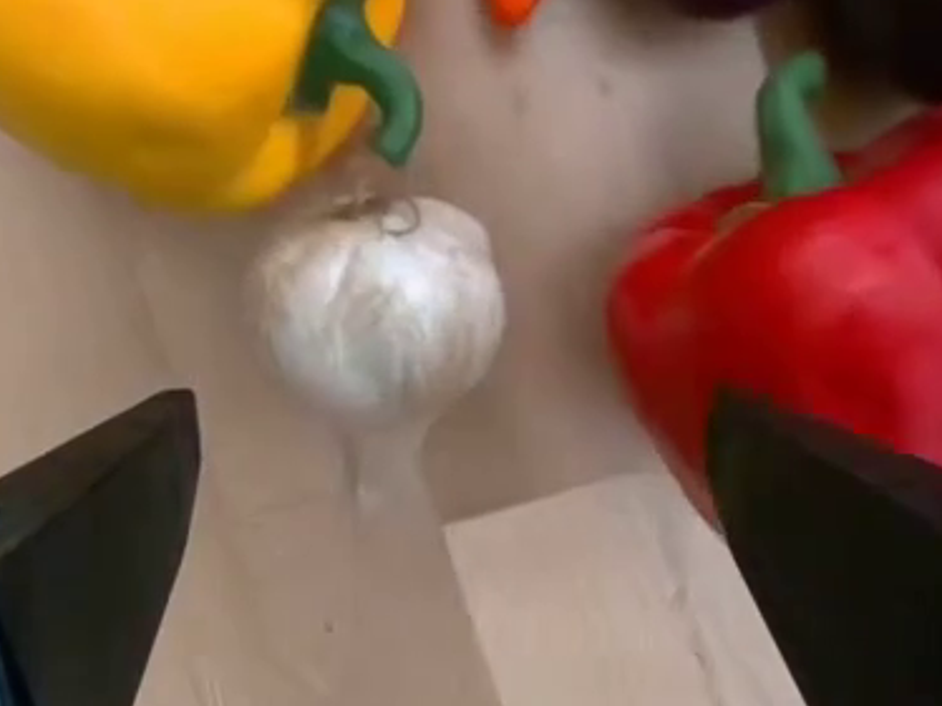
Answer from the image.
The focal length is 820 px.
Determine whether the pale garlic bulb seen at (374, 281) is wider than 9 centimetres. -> No
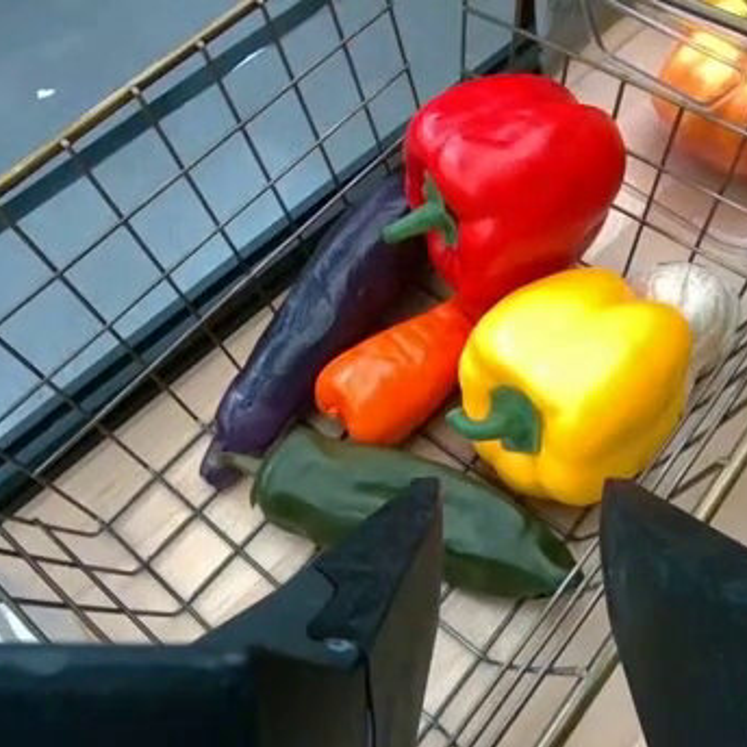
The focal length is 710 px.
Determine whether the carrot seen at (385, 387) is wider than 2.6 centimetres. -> Yes
